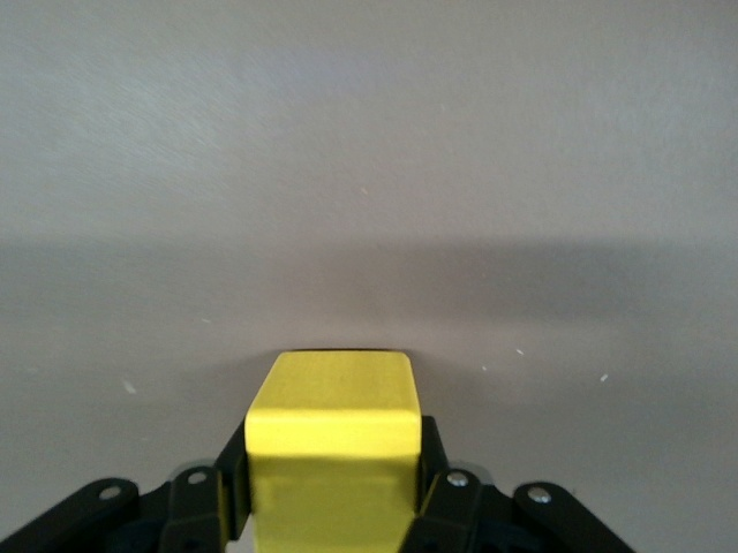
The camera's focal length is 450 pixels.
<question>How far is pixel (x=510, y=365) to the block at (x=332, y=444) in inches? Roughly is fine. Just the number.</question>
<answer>3</answer>
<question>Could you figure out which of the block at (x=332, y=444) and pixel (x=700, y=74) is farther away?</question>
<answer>pixel (x=700, y=74)</answer>
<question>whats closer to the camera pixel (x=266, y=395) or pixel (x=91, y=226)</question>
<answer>pixel (x=266, y=395)</answer>
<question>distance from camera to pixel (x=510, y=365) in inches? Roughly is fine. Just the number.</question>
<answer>7</answer>
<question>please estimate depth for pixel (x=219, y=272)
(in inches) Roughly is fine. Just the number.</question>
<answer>7</answer>
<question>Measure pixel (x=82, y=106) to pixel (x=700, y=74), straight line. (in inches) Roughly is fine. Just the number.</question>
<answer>9</answer>
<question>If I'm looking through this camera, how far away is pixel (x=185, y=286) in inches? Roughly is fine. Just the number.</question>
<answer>7</answer>
